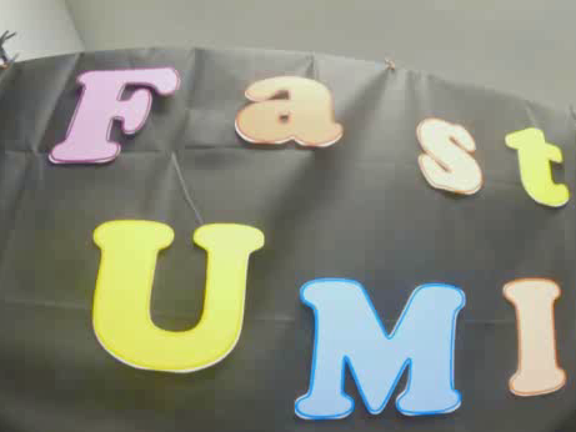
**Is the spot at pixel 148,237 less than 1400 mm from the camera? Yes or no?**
Yes.

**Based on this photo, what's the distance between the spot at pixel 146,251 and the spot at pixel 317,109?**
596 mm.

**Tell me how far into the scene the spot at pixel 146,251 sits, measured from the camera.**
789 mm.

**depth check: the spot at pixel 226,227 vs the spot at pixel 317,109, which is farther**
The spot at pixel 317,109.

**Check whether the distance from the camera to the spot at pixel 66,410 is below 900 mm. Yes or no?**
Yes.

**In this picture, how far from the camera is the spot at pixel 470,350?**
766 mm.

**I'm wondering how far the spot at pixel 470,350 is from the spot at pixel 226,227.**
615 mm.

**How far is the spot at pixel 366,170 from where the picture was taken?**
961 mm.

